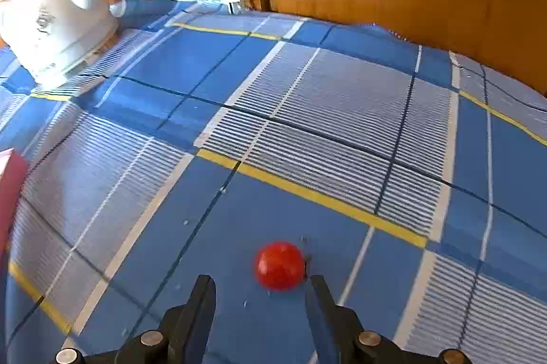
Prompt: Judging by the image, how wide do you think the small red fruit at 280,264 is?
Response: about 26 mm

Prompt: What's the z-distance of the blue checked cloth at 456,208 from the camera?
Response: about 160 mm

Prompt: Where along the depth axis is the small red fruit at 280,264, counting from the camera?
Response: about 143 mm

Prompt: Give me the range from the camera to the white ceramic kettle at 53,21.
Response: about 230 mm

